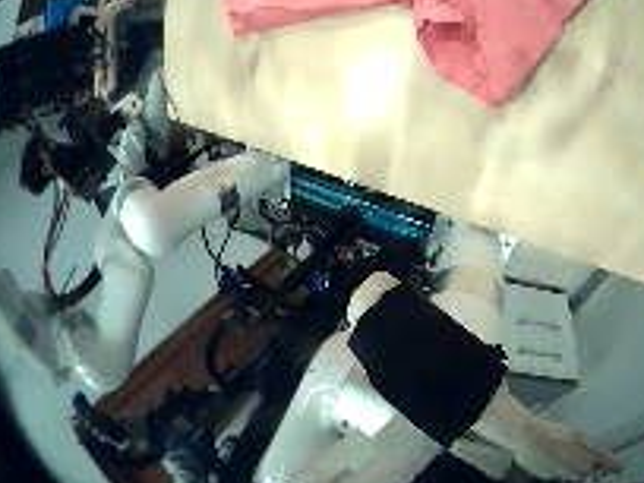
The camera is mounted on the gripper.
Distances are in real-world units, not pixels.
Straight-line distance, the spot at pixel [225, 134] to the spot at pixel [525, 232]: 615mm.
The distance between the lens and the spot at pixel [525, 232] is 250mm.
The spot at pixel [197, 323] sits 1464mm from the camera.
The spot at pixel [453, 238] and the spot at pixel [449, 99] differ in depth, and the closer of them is the spot at pixel [449, 99].
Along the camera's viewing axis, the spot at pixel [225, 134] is 509mm out.
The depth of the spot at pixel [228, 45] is 363mm.
